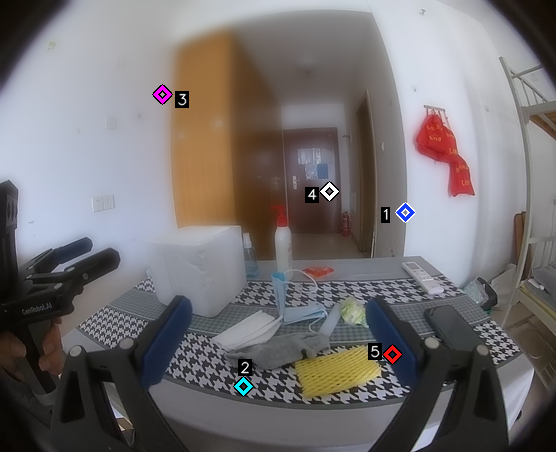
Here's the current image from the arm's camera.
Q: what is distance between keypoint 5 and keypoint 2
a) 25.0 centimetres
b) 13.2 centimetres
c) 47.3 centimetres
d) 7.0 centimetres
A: a)
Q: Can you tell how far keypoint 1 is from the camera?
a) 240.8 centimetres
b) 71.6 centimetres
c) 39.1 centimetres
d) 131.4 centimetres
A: d)
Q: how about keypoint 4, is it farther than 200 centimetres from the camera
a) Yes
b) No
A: a)
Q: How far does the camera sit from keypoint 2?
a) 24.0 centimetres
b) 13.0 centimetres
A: a)
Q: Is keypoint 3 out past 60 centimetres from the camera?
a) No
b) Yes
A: b)
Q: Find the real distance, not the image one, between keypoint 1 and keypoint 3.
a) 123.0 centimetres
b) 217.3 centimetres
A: b)
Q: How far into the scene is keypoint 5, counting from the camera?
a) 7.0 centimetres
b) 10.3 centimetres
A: a)
